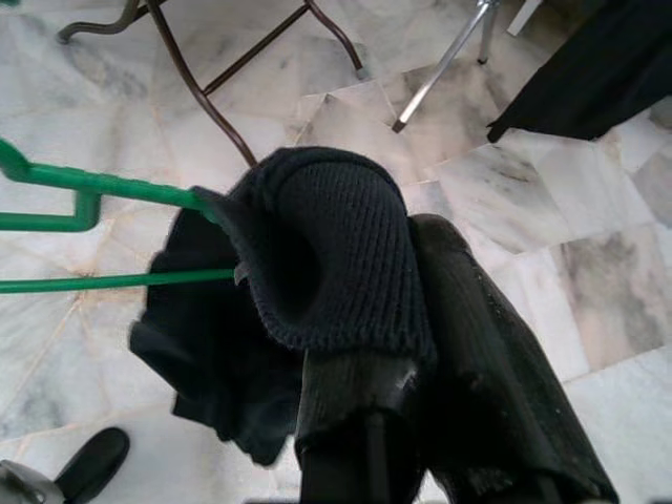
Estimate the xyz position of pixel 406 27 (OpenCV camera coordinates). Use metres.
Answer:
(0.214, -0.678, 1.299)

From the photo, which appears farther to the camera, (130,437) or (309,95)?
(309,95)

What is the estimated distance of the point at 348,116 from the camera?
1.107m

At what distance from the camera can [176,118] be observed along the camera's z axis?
1.000 meters

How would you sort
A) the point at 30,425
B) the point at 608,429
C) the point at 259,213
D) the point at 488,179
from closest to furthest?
the point at 259,213 → the point at 30,425 → the point at 608,429 → the point at 488,179

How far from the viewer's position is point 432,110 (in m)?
1.179

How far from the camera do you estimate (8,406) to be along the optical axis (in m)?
0.725

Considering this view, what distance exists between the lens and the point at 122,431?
2.417 feet

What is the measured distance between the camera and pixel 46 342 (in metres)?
0.772

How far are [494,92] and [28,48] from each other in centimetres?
122.5

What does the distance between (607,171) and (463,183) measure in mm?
480

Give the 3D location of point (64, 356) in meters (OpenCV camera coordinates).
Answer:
(-0.497, 0.197, 0.770)

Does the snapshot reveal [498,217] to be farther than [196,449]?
Yes

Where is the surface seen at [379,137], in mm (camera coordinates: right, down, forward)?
(110, -288, 1100)

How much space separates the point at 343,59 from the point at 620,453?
1164 millimetres

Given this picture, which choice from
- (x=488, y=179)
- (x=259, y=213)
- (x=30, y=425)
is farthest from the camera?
(x=488, y=179)

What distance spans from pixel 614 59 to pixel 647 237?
0.537 m

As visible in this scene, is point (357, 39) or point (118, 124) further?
point (357, 39)

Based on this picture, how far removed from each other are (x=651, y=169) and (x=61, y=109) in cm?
160.2

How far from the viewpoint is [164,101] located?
1014 millimetres

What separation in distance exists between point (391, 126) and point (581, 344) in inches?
27.80

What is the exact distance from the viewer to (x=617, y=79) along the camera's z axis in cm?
92.3

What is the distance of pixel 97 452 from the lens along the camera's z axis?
2.285 ft
